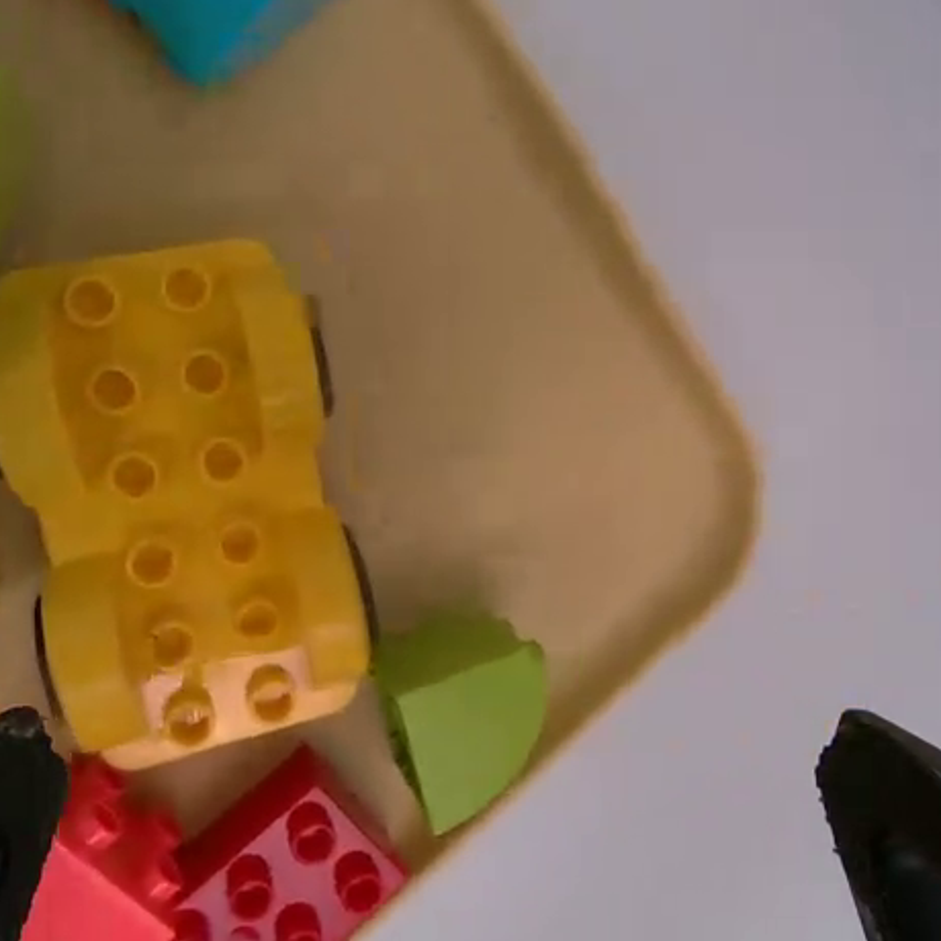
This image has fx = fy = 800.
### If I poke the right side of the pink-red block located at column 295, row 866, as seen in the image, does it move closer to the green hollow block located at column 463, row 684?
No.

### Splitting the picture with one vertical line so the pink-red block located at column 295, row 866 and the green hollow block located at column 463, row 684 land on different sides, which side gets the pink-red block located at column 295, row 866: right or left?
Left.

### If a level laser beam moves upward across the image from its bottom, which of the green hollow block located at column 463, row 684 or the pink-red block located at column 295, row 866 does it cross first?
The pink-red block.

